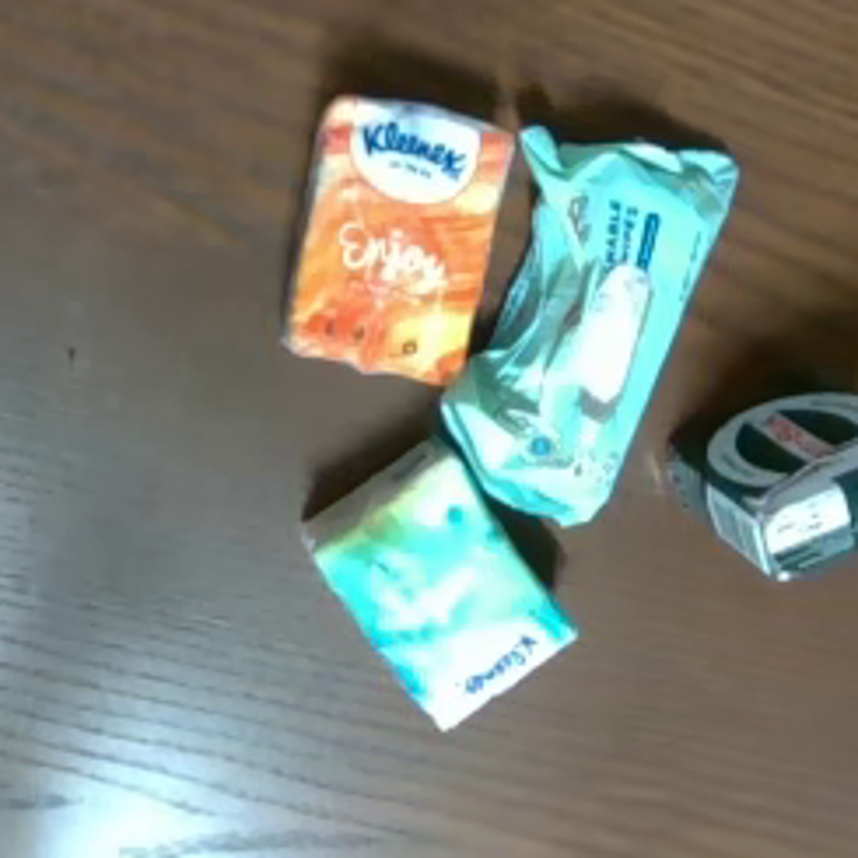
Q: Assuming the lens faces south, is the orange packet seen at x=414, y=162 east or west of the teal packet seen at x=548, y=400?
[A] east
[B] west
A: A
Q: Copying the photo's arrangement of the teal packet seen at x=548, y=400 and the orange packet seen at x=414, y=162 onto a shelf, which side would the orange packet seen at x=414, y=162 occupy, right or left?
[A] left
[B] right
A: A
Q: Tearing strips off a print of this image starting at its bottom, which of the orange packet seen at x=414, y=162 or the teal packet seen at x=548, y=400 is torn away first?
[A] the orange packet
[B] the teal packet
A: B
